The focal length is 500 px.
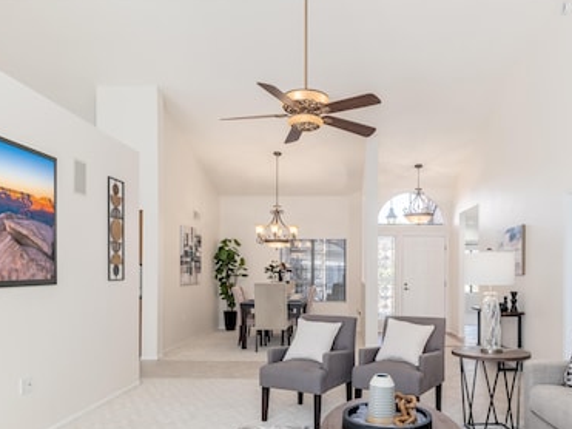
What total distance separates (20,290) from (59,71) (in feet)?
14.1

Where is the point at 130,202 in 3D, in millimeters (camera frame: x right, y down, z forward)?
(-1556, -99, 5263)

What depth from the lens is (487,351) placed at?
3663 mm

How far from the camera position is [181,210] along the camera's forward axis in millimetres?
8370

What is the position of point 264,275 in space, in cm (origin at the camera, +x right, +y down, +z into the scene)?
(-44, 133, 1078)

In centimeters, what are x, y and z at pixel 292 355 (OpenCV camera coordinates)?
(6, 121, 420)

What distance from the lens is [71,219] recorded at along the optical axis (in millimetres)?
4214

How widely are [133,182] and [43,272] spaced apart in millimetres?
1737

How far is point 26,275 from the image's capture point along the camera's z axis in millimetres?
3586

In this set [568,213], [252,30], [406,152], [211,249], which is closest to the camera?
[568,213]

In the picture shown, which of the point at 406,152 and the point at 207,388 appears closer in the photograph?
the point at 207,388

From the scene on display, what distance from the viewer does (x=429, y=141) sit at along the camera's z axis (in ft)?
26.6

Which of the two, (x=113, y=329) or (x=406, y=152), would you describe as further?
(x=406, y=152)

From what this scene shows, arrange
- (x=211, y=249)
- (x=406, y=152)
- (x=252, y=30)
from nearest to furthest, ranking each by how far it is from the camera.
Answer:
(x=252, y=30), (x=406, y=152), (x=211, y=249)

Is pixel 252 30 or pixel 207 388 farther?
pixel 252 30

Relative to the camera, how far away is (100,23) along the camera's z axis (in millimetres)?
6175

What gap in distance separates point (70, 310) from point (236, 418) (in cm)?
159

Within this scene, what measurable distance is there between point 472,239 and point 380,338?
2897 millimetres

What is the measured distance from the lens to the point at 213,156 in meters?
9.13

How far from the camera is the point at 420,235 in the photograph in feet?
34.0

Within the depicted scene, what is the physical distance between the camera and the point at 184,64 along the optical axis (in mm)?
6680

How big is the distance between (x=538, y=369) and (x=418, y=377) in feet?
2.83

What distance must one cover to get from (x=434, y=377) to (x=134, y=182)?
139 inches
